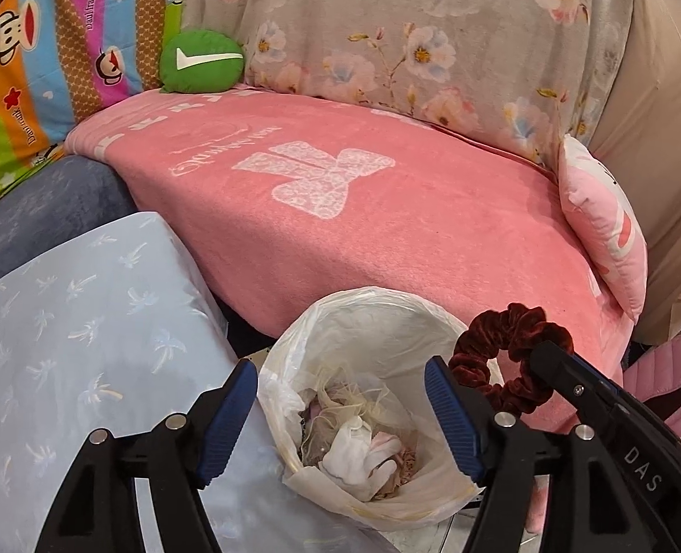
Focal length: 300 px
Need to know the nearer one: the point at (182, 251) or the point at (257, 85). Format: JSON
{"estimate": "point at (182, 251)"}
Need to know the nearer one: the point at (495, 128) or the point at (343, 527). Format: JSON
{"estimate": "point at (343, 527)"}
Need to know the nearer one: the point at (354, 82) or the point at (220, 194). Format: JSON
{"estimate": "point at (220, 194)"}
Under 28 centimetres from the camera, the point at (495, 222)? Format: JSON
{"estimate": false}
